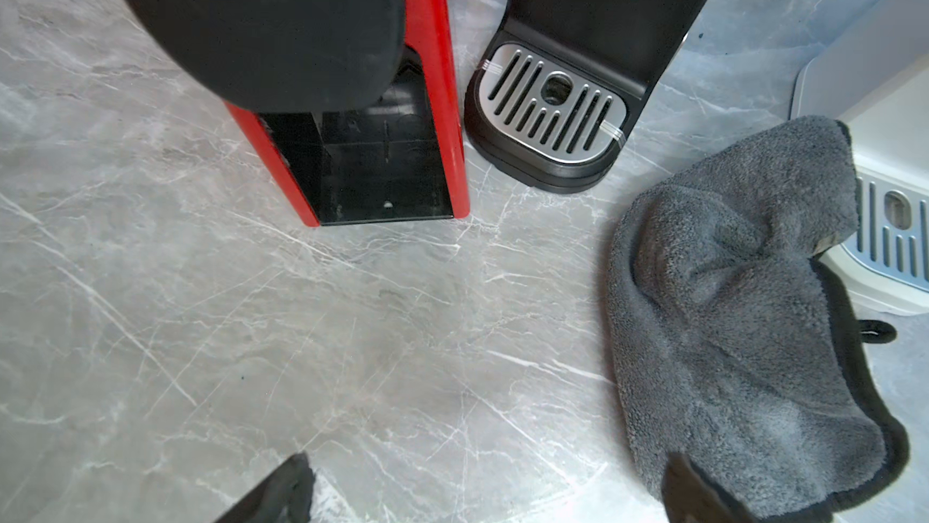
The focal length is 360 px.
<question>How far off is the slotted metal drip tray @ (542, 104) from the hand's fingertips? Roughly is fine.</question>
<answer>226 mm</answer>
